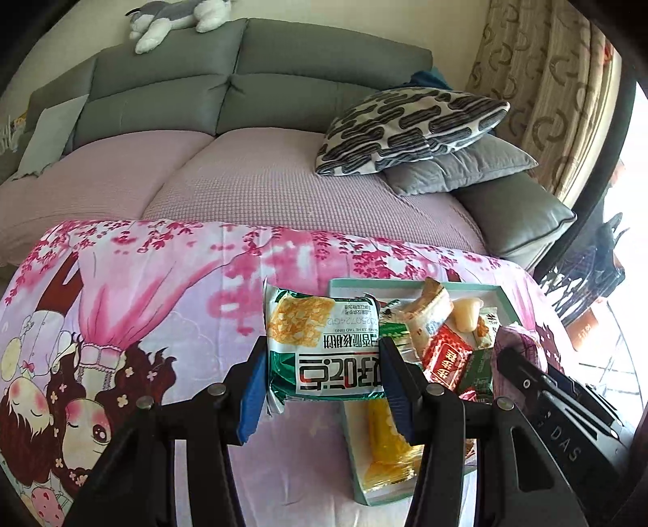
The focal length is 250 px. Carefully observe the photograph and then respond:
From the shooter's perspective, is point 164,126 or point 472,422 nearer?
point 472,422

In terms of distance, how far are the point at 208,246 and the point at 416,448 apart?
1.057ft

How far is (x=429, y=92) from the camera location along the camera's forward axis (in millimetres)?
380

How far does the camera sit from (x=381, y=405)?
17.6 cm

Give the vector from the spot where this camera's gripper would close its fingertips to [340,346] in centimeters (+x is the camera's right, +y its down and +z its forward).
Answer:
(0.8, -0.4, -1.9)

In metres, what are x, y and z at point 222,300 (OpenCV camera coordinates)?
(-0.111, 0.024, 0.260)

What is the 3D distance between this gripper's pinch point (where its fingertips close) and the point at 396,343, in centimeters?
10.3

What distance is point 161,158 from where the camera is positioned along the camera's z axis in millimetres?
511

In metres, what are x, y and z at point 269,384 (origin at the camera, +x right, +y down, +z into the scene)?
(-0.025, 0.048, 0.105)

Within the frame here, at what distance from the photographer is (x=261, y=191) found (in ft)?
1.35

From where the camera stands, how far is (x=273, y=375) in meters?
0.10

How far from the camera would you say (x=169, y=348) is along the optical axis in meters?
0.21

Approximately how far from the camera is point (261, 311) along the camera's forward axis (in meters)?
0.26

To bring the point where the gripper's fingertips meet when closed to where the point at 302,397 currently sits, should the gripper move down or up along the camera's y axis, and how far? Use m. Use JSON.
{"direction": "down", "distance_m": 0.018}

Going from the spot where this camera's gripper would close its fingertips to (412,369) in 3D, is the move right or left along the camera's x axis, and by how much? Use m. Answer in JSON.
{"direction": "right", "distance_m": 0.036}

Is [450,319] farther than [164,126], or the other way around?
[164,126]

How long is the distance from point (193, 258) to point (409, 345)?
27.2cm

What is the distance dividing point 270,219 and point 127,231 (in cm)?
24.2

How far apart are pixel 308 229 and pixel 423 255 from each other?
0.628 ft

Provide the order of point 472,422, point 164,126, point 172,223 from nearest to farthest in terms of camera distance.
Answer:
point 472,422 → point 172,223 → point 164,126

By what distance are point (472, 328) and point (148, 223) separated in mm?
503

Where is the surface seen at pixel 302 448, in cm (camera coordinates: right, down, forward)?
(-1.7, 14.4, 17.6)

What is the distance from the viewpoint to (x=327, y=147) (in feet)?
1.56

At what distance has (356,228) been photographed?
0.41 metres

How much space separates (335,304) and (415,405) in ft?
0.21

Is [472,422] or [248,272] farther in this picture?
[248,272]

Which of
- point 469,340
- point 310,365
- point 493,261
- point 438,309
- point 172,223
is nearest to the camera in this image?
point 310,365
